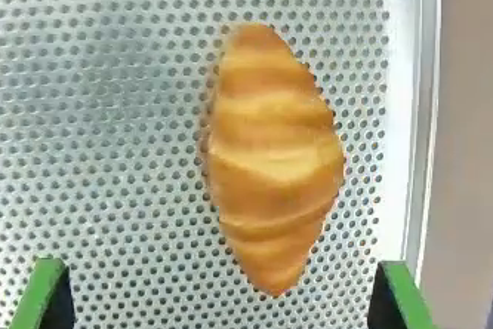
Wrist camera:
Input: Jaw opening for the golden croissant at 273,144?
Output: Around 6.6 cm across.
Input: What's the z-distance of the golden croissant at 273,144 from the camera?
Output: Around 24.5 cm.
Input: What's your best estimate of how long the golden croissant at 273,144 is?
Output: Around 12.9 cm long.
